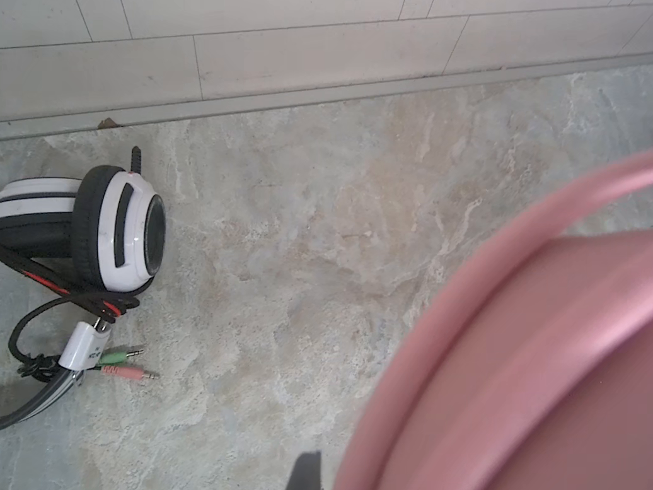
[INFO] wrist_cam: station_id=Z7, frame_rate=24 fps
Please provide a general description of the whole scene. A white-and-black headset with a dark cable and green and pink audio plugs lies at the left on a grey, marbled surface. A large, smooth pink object with a rounded rim fills the lower right, close to the camera. A pale panelled surface with thin seams runs along the top, and a small dark shape protrudes at the bottom edge.
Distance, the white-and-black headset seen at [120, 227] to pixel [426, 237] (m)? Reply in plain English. The segment joining the white-and-black headset seen at [120, 227] and pixel [426, 237] has a length of 0.307 meters.
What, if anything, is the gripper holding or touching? Nothing that can be seen.
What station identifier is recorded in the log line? The recorded station identifier is Z7.
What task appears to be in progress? Unclear; possibly approaching items on a surface.
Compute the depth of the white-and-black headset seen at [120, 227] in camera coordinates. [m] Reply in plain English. Looking through the camera, the white-and-black headset seen at [120, 227] is about 0.327 meters away.
